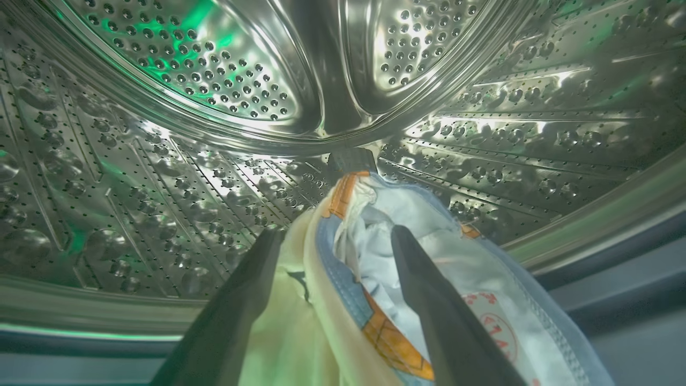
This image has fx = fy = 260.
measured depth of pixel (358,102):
0.329 m
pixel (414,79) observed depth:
0.315 m
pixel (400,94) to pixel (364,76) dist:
0.055 m
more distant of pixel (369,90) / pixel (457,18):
pixel (369,90)
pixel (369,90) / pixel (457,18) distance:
0.115 m
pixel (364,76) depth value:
0.303 m
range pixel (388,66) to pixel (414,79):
0.037 m
